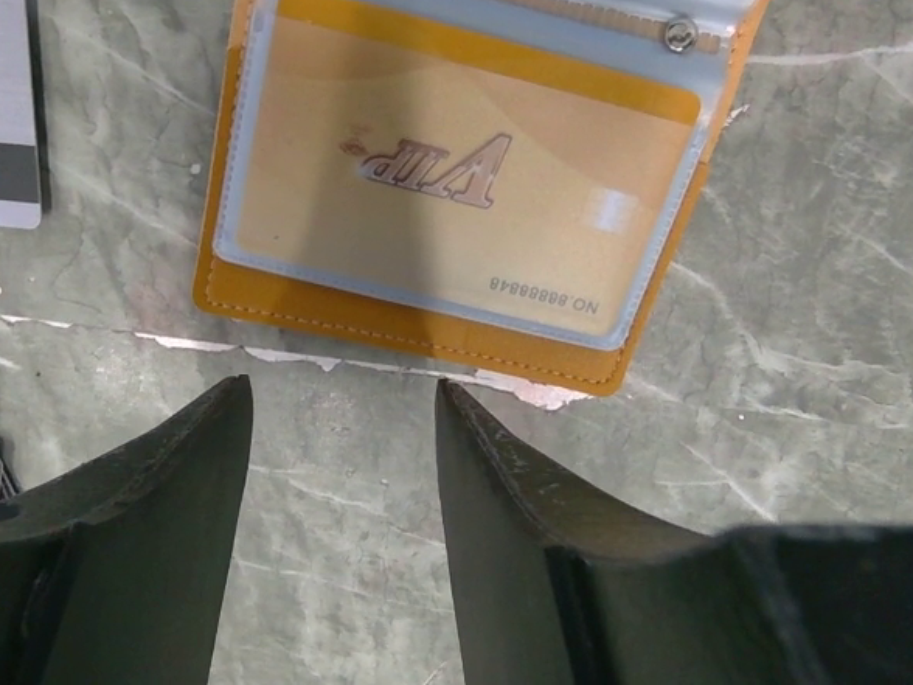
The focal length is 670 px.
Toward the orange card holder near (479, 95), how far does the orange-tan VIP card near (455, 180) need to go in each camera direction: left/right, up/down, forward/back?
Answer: Right: 0.004 m; up: 0.016 m; back: 0.006 m.
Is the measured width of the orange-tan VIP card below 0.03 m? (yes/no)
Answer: No.
